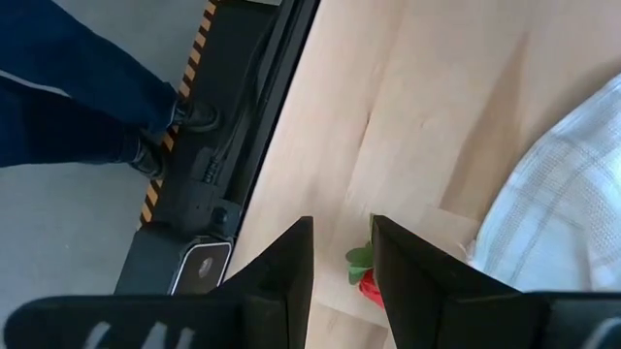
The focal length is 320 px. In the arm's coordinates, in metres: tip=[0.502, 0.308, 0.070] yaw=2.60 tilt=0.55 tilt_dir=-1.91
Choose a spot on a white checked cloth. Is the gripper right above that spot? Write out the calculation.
White checked cloth: pixel (548, 238)
Where the gripper would land: (351, 230)
Gap right in the image: about 0.099 m
Gap up in the image: about -0.004 m
Image right, in the arm's axes = (cos(yaw), sin(yaw)) = (cos(2.60), sin(2.60)) = (-0.857, 0.516)
Image up, in the arm's axes = (-sin(yaw), cos(yaw)) = (-0.516, -0.857)
Move = gap right * image right + gap up * image up = 0.099 * (-0.857, 0.516) + (-0.004) * (-0.516, -0.857) = (-0.083, 0.055) m
New position = tip + move = (0.502, 0.308) + (-0.083, 0.055) = (0.419, 0.363) m
Distance to move = sqrt((-0.083)^2 + 0.055^2) = 0.100 m
Lined up (within 0.02 m)? 0.100 >= 0.02, so no
